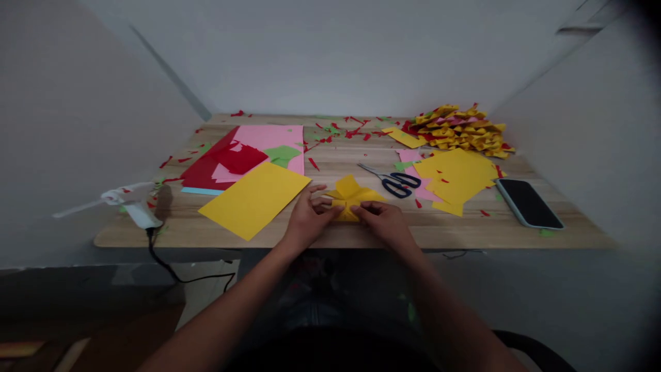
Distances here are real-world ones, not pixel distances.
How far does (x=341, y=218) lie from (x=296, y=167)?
0.726 ft

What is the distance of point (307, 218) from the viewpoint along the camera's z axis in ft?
0.813

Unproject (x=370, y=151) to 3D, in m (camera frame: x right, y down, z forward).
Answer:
(0.119, -0.131, 0.481)

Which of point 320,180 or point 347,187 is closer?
point 347,187

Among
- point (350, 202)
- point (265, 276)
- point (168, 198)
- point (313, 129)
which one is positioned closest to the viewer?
point (265, 276)

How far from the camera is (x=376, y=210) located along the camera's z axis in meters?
0.287

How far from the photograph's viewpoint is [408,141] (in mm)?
516

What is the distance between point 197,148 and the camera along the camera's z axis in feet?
1.552

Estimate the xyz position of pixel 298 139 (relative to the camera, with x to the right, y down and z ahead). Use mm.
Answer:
(-100, -187, 503)

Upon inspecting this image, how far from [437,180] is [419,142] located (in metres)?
0.196

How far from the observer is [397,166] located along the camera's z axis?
43.9 centimetres

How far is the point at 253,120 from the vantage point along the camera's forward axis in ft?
1.888

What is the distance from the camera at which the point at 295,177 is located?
1.275 feet

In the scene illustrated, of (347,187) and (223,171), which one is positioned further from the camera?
(223,171)

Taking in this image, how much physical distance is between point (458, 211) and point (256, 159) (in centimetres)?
51.0

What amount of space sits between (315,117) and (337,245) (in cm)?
57.2

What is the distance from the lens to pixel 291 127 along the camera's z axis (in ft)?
1.801

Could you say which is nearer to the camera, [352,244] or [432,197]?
[352,244]

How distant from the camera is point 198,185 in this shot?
383 millimetres

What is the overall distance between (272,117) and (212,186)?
0.395 metres

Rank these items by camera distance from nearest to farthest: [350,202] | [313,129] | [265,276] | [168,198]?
[265,276], [350,202], [168,198], [313,129]

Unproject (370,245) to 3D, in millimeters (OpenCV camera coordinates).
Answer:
(79, 159, 316)

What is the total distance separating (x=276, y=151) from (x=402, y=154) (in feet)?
1.193
